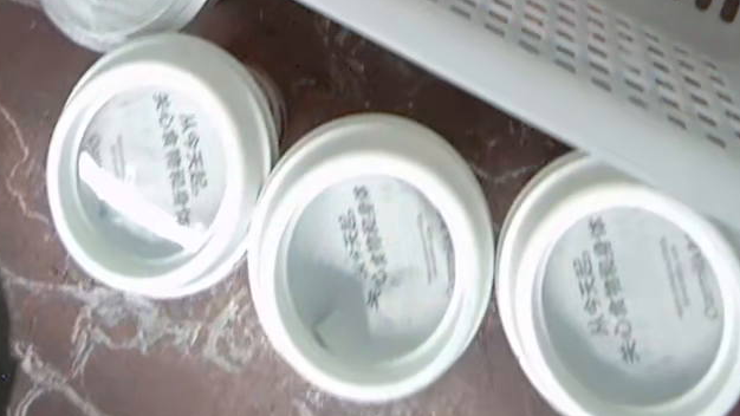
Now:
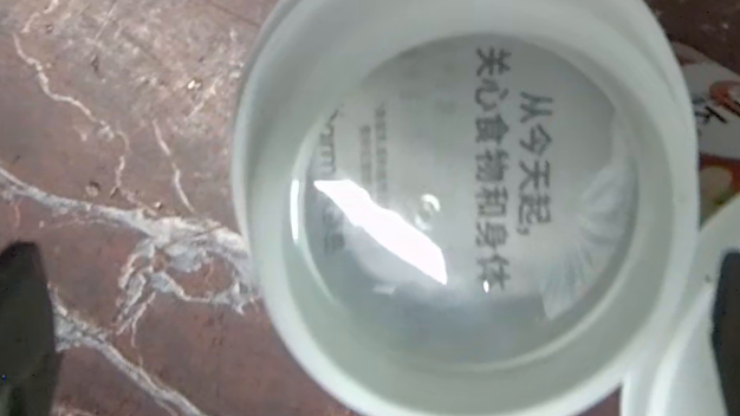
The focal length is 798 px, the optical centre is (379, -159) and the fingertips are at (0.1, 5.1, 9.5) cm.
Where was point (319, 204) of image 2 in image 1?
[87, 193]
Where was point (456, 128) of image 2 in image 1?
[153, 141]
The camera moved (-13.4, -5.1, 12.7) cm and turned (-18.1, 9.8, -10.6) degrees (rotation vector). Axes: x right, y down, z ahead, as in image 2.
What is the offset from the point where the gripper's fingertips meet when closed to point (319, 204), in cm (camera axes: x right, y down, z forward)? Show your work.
Same point in image 1: (87, 193)
Lens distortion: small
Corrected for the turn = (87, 193) rotated by (18.1, -9.8, 10.6) degrees = (-89, -133)
Parallax in x = -89 - 319 = -408 px
Pixels from centre = -89 - 379 = -468 px
Depth = (focal length * move right - pixels from centre * move ahead) / parallax = (798 * (-13.4) - (-468) * 12.7) / (-408) = (-10693.2 - (-5943.6)) / (-408) = -4749.6 / (-408) = 11.6 cm
Right of the camera ≈ -0.9 cm
Down from the camera ≈ 5.0 cm
From the fingertips = (right, down, depth) - fingertips = (-0.9, 5.0, 11.6) - (0.1, 5.1, 9.5) = (-1.0, -0.1, 2.1) cm
Is that point where the fingertips would close? no
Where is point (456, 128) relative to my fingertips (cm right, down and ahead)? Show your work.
Same point in image 1: (153, 141)
Lens distortion: small
Corrected for the turn = (153, 141) rotated by (18.1, -9.8, 10.6) degrees = (-15, -171)
Parallax in x = -15 - 456 = -471 px
Pixels from centre = -15 - 379 = -394 px
Depth = (focal length * move right - pixels from centre * move ahead) / parallax = (798 * (-13.4) - (-394) * 12.7) / (-471) = (-10693.2 - (-5003.8)) / (-471) = -5689.4 / (-471) = 12.1 cm
Right of the camera ≈ 1.2 cm
Down from the camera ≈ 4.1 cm
From the fingertips = (right, down, depth) - fingertips = (1.2, 4.1, 12.1) - (0.1, 5.1, 9.5) = (1.1, -1.0, 2.6) cm
Is that point where the fingertips would close? no
